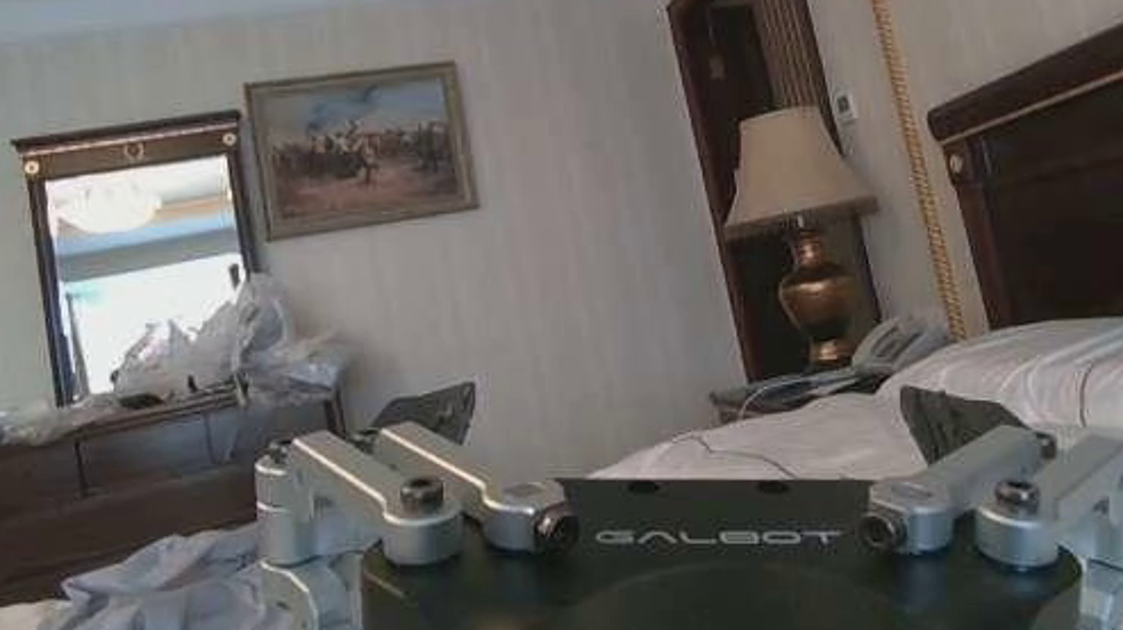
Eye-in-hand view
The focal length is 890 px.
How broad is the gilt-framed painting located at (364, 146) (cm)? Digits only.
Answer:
79.0
